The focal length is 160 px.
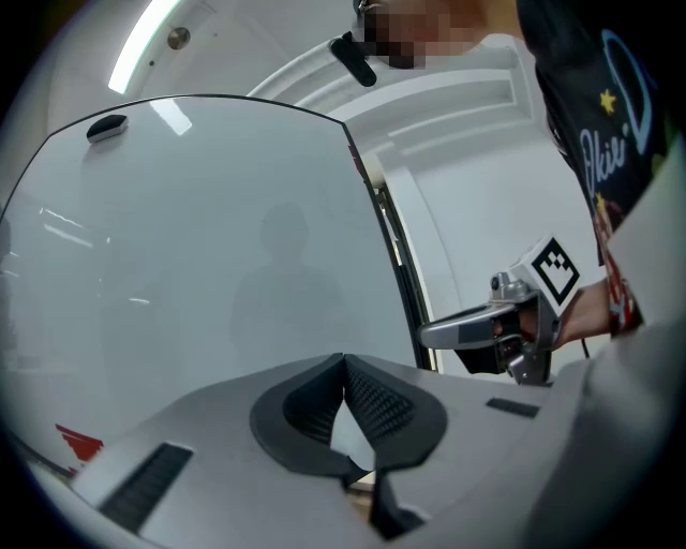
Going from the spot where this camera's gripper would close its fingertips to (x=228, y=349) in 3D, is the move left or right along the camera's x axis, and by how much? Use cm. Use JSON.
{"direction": "left", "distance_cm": 15.3}

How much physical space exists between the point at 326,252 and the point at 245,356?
0.202 metres

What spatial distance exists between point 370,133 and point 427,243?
790mm

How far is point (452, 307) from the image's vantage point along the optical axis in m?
0.518

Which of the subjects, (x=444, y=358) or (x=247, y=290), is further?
(x=444, y=358)

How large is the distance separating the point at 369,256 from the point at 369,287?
2.60 inches

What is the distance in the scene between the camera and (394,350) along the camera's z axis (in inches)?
11.44

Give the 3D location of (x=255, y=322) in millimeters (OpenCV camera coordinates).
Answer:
(-117, 65, 196)

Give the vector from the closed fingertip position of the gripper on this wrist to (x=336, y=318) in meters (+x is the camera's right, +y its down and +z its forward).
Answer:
(-0.020, 0.019, 0.143)

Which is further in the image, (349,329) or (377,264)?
(377,264)

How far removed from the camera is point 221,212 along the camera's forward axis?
8.22 inches

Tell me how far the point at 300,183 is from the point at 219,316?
27.8 centimetres

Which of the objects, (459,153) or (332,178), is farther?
(459,153)

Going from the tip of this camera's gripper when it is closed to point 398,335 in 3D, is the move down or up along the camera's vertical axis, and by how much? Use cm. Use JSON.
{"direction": "down", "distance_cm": 7.0}

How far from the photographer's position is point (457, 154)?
58.0 centimetres

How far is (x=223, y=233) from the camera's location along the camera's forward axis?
20.4 cm

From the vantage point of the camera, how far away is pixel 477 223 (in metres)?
0.536

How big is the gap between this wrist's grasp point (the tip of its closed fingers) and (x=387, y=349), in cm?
20.8

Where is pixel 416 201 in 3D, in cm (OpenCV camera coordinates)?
(30.7, -30.6, 61.5)

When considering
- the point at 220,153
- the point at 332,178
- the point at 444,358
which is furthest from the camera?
the point at 444,358

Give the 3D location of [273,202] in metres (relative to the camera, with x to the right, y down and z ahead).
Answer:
(-0.122, -0.126, 0.258)

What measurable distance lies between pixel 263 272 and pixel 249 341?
97mm

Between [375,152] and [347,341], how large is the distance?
2.914 feet

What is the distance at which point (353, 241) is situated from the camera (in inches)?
12.55

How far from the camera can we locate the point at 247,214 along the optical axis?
0.229 m

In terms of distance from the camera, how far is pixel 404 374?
0.237 feet

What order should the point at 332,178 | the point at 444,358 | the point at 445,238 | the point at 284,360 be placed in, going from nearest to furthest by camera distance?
the point at 284,360 < the point at 332,178 < the point at 444,358 < the point at 445,238
